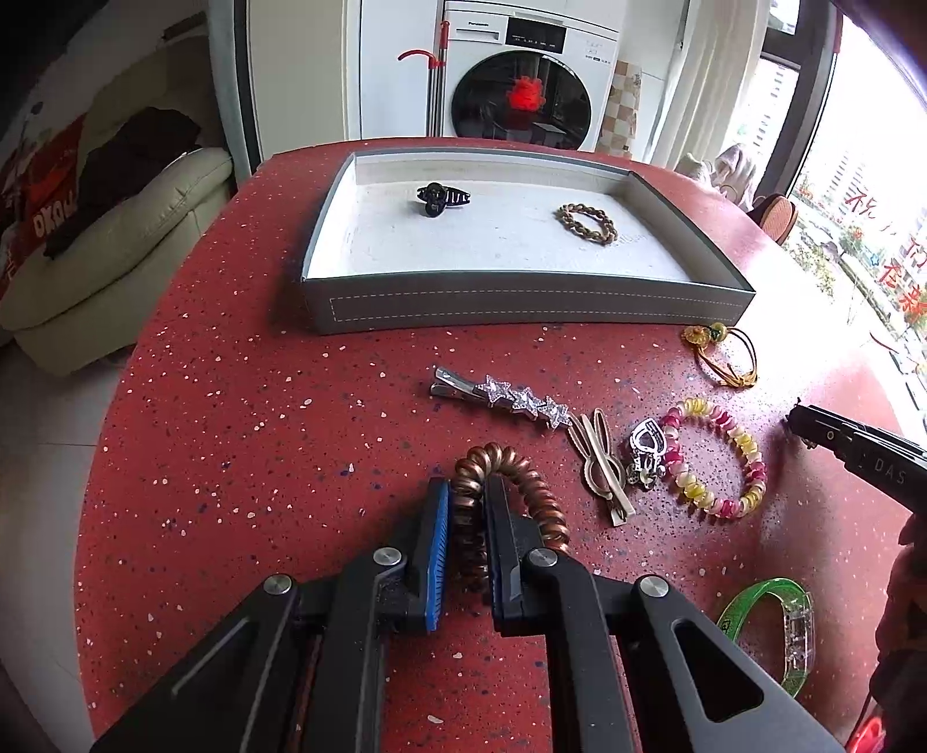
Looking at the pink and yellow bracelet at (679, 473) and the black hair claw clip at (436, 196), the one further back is the black hair claw clip.
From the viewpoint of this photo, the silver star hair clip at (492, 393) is 15.1 centimetres away.
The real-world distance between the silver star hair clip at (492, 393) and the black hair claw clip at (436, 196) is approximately 17.7 centimetres.
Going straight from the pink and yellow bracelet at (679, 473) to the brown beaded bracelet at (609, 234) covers 19.1 centimetres.
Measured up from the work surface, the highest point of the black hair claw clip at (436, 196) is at 2.0 centimetres.
